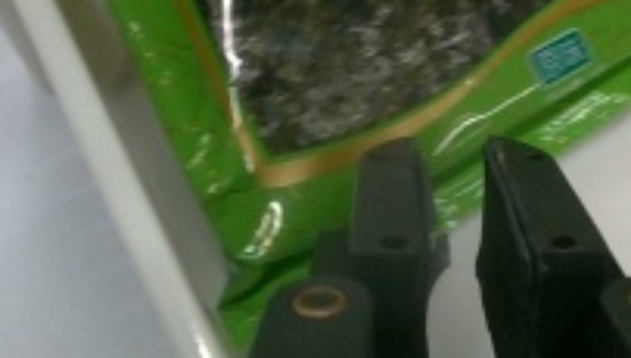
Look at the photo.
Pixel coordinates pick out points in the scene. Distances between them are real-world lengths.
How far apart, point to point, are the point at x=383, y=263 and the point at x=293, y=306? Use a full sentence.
The distance from the point at x=383, y=263 to the point at x=293, y=306 is 1.1cm.
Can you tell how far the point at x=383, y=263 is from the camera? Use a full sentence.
The estimated depth of the point at x=383, y=263 from the camera is 7.5cm.
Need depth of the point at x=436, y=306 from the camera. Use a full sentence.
From the lens, the point at x=436, y=306 is about 12.7cm away.
